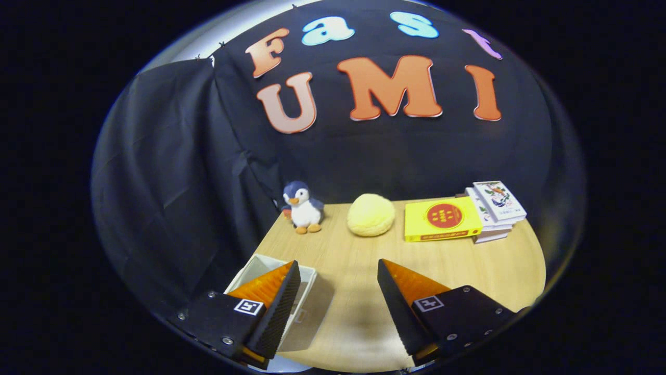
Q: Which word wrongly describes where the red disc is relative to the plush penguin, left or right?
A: left
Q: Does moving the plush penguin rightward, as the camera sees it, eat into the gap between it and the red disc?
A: yes
